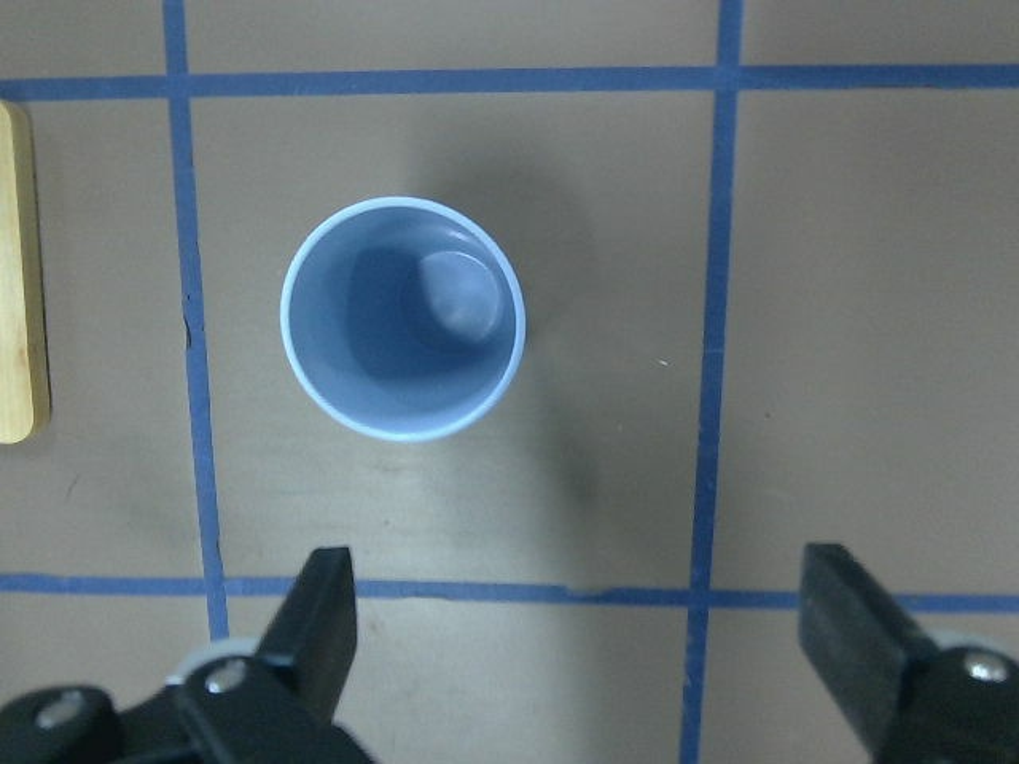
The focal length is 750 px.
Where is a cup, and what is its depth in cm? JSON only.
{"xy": [402, 306], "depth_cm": 33.9}
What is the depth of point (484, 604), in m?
0.364
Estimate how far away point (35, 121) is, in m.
0.335
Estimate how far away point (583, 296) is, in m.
0.335
